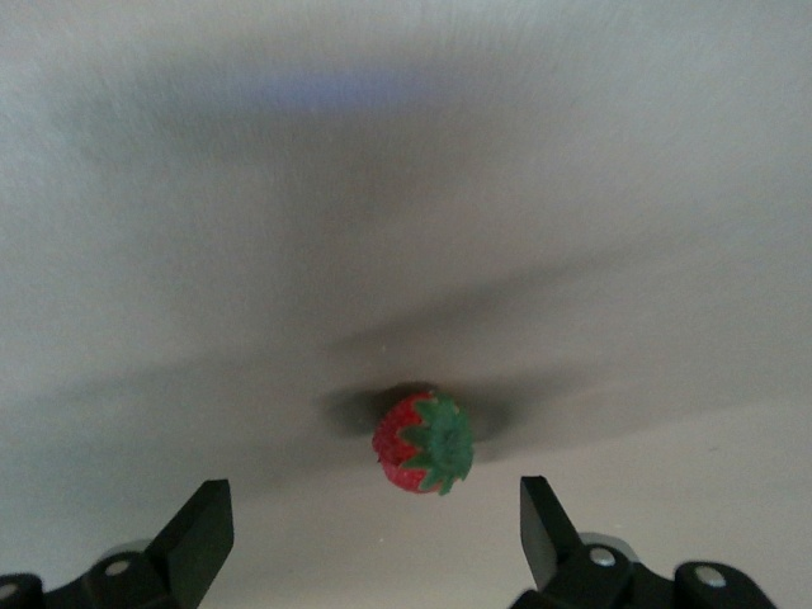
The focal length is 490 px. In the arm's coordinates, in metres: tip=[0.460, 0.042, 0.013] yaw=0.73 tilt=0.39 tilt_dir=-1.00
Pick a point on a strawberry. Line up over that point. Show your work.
Strawberry: at (421, 440)
Spot straight below the gripper: (383, 436)
Gap right in the picture ≈ 0.015 m
Gap up in the picture ≈ 0.019 m
Picture right, in the arm's axes = (cos(yaw), sin(yaw)) = (cos(0.73), sin(0.73)) = (0.745, 0.667)
Picture up, in the arm's axes = (-sin(yaw), cos(yaw)) = (-0.667, 0.745)
Move = gap right × picture right + gap up × picture up = 0.015 × (0.745, 0.667) + 0.019 × (-0.667, 0.745) = (-0.001, 0.024) m
Goal = tip + move = (0.460, 0.042) + (-0.001, 0.024) = (0.459, 0.066) m
Length of the move = √((-0.001)² + 0.024²) = 0.024 m
Lined up already (within 0.02 m)? 0.024 ≥ 0.02, so no
